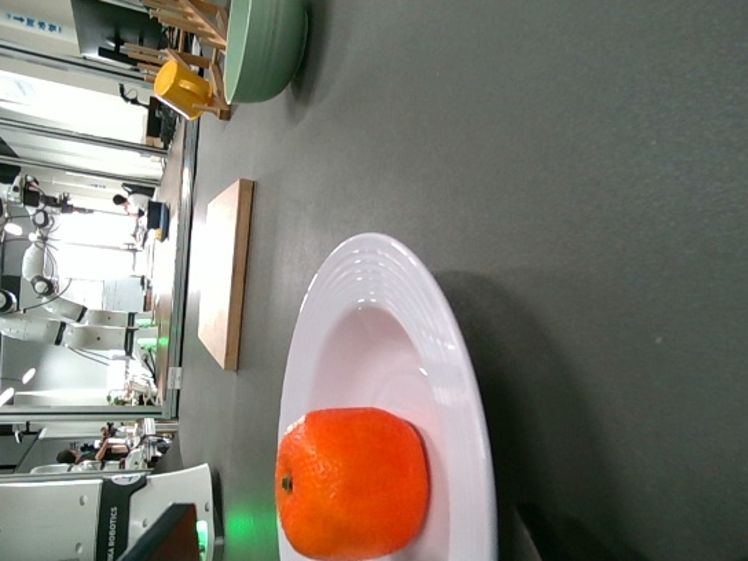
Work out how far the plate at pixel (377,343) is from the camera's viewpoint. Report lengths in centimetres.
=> 26.4cm
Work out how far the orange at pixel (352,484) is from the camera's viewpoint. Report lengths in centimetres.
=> 20.7cm
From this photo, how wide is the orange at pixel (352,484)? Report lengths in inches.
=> 2.6in
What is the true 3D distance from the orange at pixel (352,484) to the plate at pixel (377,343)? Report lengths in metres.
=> 0.079m
